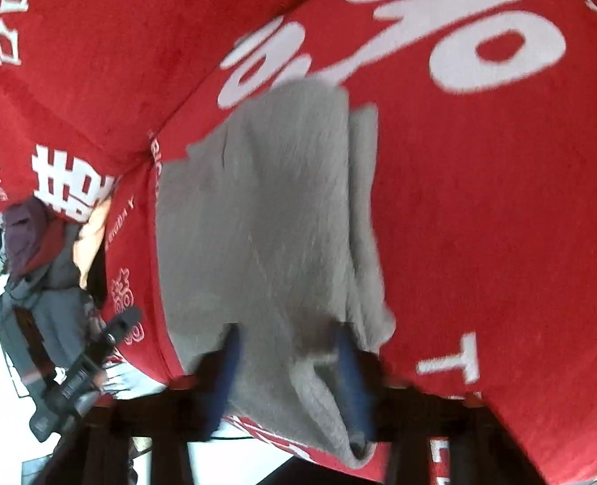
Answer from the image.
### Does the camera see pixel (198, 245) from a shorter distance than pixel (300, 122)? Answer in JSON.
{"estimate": false}

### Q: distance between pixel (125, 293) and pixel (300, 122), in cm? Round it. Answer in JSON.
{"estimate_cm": 55}

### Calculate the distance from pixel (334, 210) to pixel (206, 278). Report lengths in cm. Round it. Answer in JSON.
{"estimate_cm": 11}

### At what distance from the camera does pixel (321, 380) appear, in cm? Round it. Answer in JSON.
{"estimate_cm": 12}

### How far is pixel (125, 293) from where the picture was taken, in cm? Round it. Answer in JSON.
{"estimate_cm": 50}

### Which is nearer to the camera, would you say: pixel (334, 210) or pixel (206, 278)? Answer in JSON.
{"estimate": "pixel (334, 210)"}

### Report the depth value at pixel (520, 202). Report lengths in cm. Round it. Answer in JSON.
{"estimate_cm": 9}

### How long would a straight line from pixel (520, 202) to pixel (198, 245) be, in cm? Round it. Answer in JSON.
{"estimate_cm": 21}

